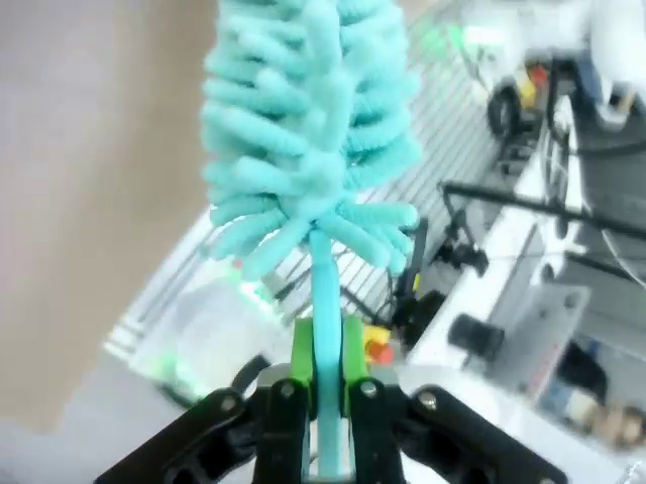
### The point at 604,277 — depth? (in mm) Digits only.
2121

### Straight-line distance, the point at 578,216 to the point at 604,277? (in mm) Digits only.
2432

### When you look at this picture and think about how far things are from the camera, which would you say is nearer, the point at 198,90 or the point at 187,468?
point at 187,468

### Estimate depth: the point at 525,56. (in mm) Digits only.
627

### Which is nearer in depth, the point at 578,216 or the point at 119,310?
point at 119,310

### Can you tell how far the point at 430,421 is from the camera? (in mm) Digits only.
92

